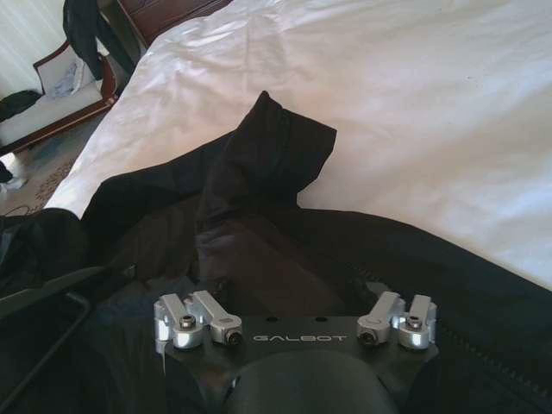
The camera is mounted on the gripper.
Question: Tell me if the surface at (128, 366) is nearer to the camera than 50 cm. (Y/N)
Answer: Y

